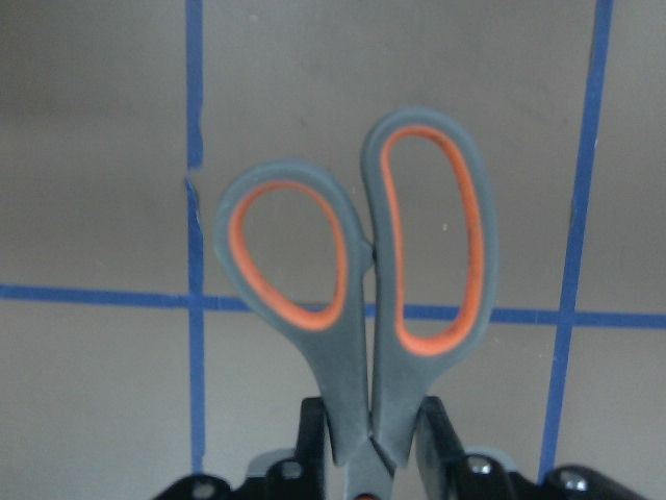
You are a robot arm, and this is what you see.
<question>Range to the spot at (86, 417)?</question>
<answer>About 33.1 centimetres.</answer>
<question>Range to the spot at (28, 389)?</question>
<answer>About 32.8 centimetres.</answer>
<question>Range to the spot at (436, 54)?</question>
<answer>About 28.5 centimetres.</answer>
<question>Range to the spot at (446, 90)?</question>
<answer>About 28.8 centimetres.</answer>
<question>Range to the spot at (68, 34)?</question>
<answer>About 28.8 centimetres.</answer>
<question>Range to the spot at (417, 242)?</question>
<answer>About 30.4 centimetres.</answer>
